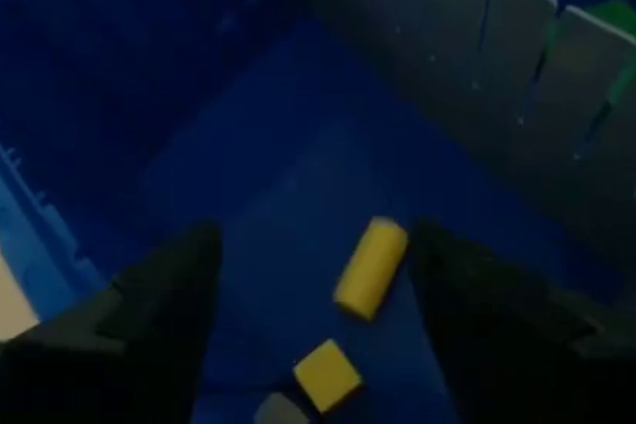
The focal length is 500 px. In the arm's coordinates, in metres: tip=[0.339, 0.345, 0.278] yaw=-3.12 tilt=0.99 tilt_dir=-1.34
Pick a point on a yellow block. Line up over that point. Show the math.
Yellow block: pixel (327, 377)
Where the gripper would land: (417, 403)
Error right in the picture ≈ -0.049 m
Error up in the picture ≈ 0.014 m
Picture right, in the arm's axes = (cos(yaw), sin(yaw)) = (cos(-3.12), sin(-3.12)) = (-1.000, -0.022)
Picture up, in the arm's axes = (-sin(yaw), cos(yaw)) = (0.022, -1.000)
Move = error right × picture right + error up × picture up = -0.049 × (-1.000, -0.022) + 0.014 × (0.022, -1.000) = (0.049, -0.013) m
New position = tip + move = (0.339, 0.345) + (0.049, -0.013) = (0.388, 0.332) m
Distance to move = √(0.049² + (-0.013)²) = 0.051 m
Lined up to begin with (within 0.02 m)? 0.051 ≥ 0.02, so no
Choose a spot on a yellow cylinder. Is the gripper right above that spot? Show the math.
Yellow cylinder: pixel (371, 268)
Where the gripper would land: (417, 403)
Error right in the picture ≈ -0.014 m
Error up in the picture ≈ 0.077 m
Picture right, in the arm's axes = (cos(yaw), sin(yaw)) = (cos(-3.12), sin(-3.12)) = (-1.000, -0.022)
Picture up, in the arm's axes = (-sin(yaw), cos(yaw)) = (0.022, -1.000)
Move = error right × picture right + error up × picture up = -0.014 × (-1.000, -0.022) + 0.077 × (0.022, -1.000) = (0.016, -0.077) m
New position = tip + move = (0.339, 0.345) + (0.016, -0.077) = (0.355, 0.268) m
Distance to move = √(0.016² + (-0.077)²) = 0.079 m
Lined up (within 0.02 m)? 0.079 ≥ 0.02, so no
